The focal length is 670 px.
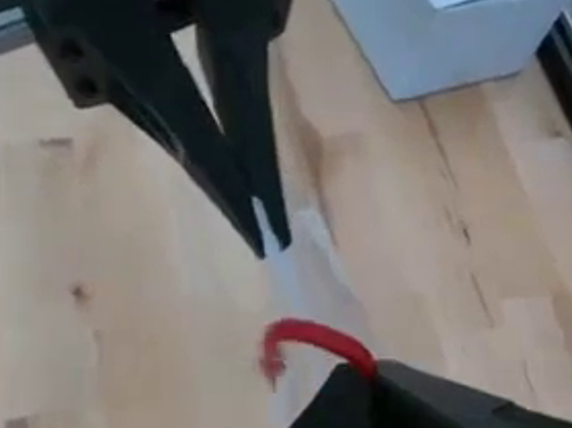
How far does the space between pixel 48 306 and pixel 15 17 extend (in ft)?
0.61

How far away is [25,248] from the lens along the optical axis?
13.59 inches

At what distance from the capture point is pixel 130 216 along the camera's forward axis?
1.189 ft

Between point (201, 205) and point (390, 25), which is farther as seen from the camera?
point (390, 25)

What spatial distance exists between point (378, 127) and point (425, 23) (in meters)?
0.07

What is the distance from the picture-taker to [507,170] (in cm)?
41.4

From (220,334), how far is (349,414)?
0.26 meters

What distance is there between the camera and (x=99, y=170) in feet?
1.23

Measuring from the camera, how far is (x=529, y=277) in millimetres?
377

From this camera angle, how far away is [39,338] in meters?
0.32

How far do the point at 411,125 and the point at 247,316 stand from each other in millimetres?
167

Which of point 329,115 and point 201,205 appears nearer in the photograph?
point 201,205

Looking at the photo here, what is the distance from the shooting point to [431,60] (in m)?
0.41

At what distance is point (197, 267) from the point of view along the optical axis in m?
0.35

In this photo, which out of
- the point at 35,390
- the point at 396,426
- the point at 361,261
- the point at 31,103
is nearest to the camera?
the point at 396,426

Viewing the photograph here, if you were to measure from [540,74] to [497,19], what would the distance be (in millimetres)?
90

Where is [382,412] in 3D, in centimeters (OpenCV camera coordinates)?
(1.3, 2.6, 8.6)

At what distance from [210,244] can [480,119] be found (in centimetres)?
19.8

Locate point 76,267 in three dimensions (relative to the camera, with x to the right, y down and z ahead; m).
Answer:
(-0.108, 0.028, 0.343)

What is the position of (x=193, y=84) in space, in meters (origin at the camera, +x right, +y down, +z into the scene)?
(-0.024, -0.033, 0.175)

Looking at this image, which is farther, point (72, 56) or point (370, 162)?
point (370, 162)

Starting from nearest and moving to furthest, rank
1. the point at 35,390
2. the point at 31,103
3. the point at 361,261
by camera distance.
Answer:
the point at 35,390 < the point at 361,261 < the point at 31,103

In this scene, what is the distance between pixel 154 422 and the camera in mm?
308
